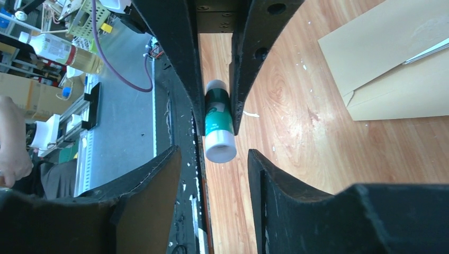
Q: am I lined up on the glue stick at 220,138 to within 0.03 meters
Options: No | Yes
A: Yes
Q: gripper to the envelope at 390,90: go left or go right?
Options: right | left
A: right
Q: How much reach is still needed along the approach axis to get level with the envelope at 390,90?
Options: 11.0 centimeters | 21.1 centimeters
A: 11.0 centimeters
